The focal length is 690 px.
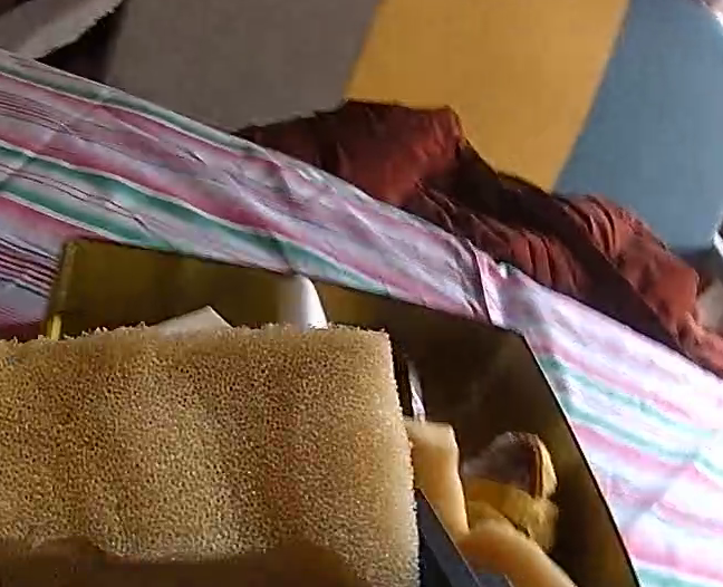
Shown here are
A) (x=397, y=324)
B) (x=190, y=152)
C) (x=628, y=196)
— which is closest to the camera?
(x=397, y=324)

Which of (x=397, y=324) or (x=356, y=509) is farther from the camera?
(x=397, y=324)

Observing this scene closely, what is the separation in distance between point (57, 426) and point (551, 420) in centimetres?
32.9

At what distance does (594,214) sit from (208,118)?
617 millimetres

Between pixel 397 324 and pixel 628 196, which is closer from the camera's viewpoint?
pixel 397 324

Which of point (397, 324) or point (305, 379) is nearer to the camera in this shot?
point (305, 379)

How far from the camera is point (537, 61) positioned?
1.056 meters

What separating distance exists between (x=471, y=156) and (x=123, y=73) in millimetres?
595

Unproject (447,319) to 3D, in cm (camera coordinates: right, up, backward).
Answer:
(5.2, -1.5, -40.9)

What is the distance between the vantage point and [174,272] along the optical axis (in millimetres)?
339

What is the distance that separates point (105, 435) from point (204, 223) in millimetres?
380

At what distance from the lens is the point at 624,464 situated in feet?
1.529

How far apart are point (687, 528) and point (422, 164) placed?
0.445m

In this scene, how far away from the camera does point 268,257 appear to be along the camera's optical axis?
0.461 metres

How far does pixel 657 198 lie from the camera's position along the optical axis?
1.164m

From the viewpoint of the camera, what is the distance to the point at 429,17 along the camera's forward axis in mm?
1017

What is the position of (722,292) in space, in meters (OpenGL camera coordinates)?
(0.893, 0.007, -1.514)

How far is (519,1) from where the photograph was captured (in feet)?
3.353

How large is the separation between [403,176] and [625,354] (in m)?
0.284

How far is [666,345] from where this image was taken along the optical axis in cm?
72.6

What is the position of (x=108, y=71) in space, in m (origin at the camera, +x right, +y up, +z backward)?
(-0.394, 0.364, -1.013)

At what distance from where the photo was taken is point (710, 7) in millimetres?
1134

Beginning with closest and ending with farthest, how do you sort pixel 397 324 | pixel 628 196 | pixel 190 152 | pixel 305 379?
1. pixel 305 379
2. pixel 397 324
3. pixel 190 152
4. pixel 628 196
